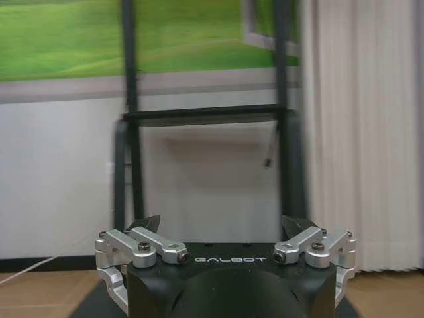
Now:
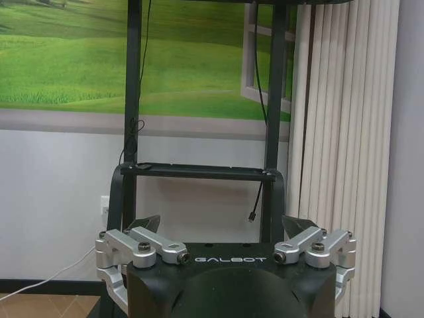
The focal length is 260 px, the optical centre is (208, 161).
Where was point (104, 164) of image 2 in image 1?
[107, 129]
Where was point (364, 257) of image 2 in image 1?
[399, 200]
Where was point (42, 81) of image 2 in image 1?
[39, 49]
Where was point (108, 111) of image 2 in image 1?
[108, 74]
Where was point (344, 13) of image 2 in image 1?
out of view
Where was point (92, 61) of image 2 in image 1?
[87, 24]
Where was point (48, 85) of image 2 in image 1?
[45, 54]
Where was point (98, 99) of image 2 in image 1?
[96, 63]
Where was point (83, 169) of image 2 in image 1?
[87, 136]
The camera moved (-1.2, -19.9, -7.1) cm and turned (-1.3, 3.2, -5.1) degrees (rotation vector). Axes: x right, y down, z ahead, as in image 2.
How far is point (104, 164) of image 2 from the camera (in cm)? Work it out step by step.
Same point in image 1: (107, 129)
Lens distortion: small
With the camera's turn undone = (107, 129) rotated by (1.3, -3.2, 5.1) degrees = (93, 112)
Shift in y = 112 - 164 = -52 px
Pixels from centre = 112 - 161 = -49 px
Depth = (focal length · move down - pixels from centre · move ahead) / shift = (260 · (-19.9) - (-49) · (-7.1)) / (-52) = (-5174 - 347.9) / (-52) = -5521.9 / (-52) = 106.2 cm
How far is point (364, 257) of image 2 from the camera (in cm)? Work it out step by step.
Same point in image 1: (399, 200)
Lens distortion: small
With the camera's turn undone = (399, 200) rotated by (1.3, -3.2, 5.1) degrees = (373, 208)
Shift in y = 208 - 257 = -49 px
Pixels from centre = 208 - 161 = 47 px
Depth = (focal length · move down - pixels from centre · move ahead) / shift = (260 · (-19.9) - 47 · (-7.1)) / (-49) = (-5174 - (-333.7)) / (-49) = -4840.3 / (-49) = 98.8 cm
